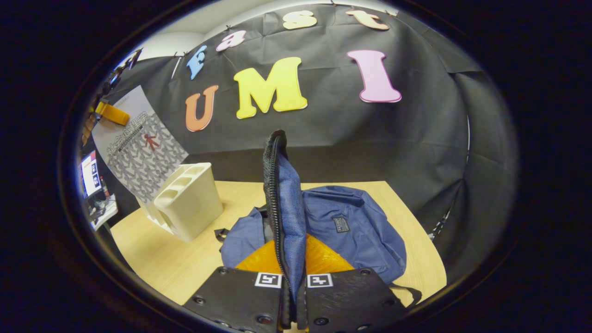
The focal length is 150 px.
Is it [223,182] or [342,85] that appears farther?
[223,182]

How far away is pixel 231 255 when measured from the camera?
26.6cm

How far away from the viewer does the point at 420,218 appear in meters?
0.556

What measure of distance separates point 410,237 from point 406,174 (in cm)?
40.7

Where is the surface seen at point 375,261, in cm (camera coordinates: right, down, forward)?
(15.3, 17.1, 21.7)

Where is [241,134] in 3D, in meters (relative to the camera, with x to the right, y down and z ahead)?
(-0.270, -0.270, 0.718)

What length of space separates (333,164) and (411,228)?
0.432 m

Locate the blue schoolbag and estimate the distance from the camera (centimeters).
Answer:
(356, 231), 31.2 centimeters

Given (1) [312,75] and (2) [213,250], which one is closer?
(2) [213,250]

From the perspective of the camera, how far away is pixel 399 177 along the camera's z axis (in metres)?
0.581

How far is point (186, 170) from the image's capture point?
1.440 feet

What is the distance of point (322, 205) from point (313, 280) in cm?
35.0

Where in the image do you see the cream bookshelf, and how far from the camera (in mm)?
(189, 203), 345 mm

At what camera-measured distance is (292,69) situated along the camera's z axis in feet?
1.767

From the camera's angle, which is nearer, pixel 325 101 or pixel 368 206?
pixel 368 206

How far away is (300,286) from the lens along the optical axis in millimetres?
67

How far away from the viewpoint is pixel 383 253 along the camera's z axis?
22.4cm

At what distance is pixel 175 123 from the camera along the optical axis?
2.367 ft

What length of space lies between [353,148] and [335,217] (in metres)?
0.372
